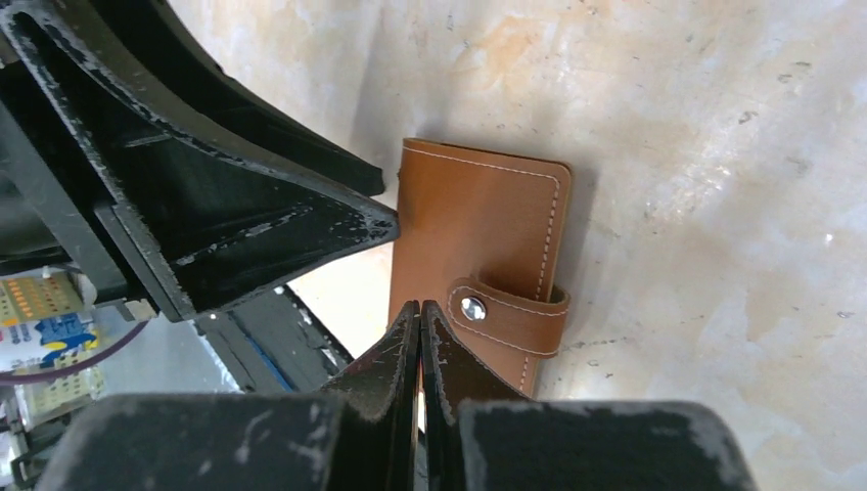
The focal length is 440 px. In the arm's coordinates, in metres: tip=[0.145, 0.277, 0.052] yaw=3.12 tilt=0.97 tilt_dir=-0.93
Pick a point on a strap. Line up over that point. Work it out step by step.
Strap: pixel (521, 322)
Going straight down, the gripper lands at: (490, 288)
Offset right in the image ≈ 0.026 m
Offset up in the image ≈ -0.003 m
Image right, in the arm's axes = (cos(yaw), sin(yaw)) = (cos(3.12), sin(3.12)) = (-1.000, 0.022)
Image up, in the arm's axes = (-sin(yaw), cos(yaw)) = (-0.022, -1.000)
Move = offset right × image right + offset up × image up = 0.026 × (-1.000, 0.022) + (-0.003) × (-0.022, -1.000) = (-0.026, 0.004) m
Goal = tip + move = (0.145, 0.277) + (-0.026, 0.004) = (0.119, 0.281) m
Length of the move = √((-0.026)² + 0.004²) = 0.026 m
Lined up already (within 0.02 m)? 0.026 ≥ 0.02, so no
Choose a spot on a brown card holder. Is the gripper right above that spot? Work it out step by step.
Brown card holder: pixel (483, 199)
Going straight down, the gripper lands at: (490, 288)
Offset right in the image ≈ 0.008 m
Offset up in the image ≈ 0.036 m
Image right, in the arm's axes = (cos(yaw), sin(yaw)) = (cos(3.12), sin(3.12)) = (-1.000, 0.022)
Image up, in the arm's axes = (-sin(yaw), cos(yaw)) = (-0.022, -1.000)
Move = offset right × image right + offset up × image up = 0.008 × (-1.000, 0.022) + 0.036 × (-0.022, -1.000) = (-0.009, -0.036) m
Goal = tip + move = (0.145, 0.277) + (-0.009, -0.036) = (0.136, 0.241) m
Length of the move = √((-0.009)² + (-0.036)²) = 0.037 m
Lined up (within 0.02 m)? 0.037 ≥ 0.02, so no
